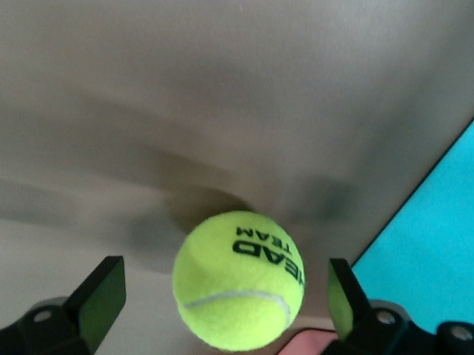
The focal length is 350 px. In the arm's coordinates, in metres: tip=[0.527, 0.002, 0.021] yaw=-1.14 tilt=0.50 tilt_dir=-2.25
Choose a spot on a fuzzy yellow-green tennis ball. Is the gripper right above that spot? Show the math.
Fuzzy yellow-green tennis ball: at (239, 279)
Spot straight below the gripper: (229, 266)
Offset right in the picture ~ 0.000 m
Offset up in the picture ~ 0.023 m (as if seen from straight overhead; perspective puts the point's pixel below the landing spot)
Picture right, in the arm's axes = (cos(yaw), sin(yaw)) = (cos(-1.14), sin(-1.14)) = (0.418, -0.909)
Picture up, in the arm's axes = (-sin(yaw), cos(yaw)) = (0.909, 0.418)
Move = offset right * picture right + offset up * picture up = 0.000 * (0.418, -0.909) + 0.023 * (0.909, 0.418) = (0.021, 0.010) m
Target = tip + move = (0.527, 0.002) + (0.021, 0.010) = (0.548, 0.012) m
Length of the move = sqrt(0.021**2 + 0.010**2) = 0.023 m
Lined up (within 0.02 m)? 0.023 >= 0.02, so no
